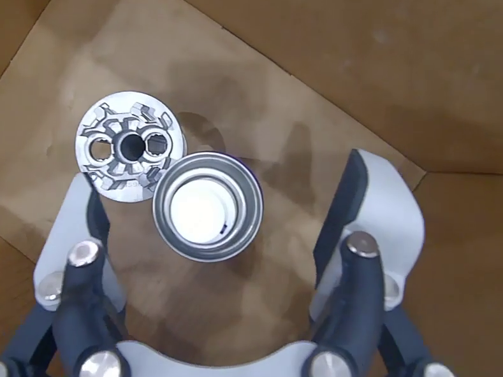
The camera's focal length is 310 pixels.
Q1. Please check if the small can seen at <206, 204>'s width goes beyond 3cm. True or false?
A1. True

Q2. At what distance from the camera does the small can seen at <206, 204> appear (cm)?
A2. The depth is 11.2cm.

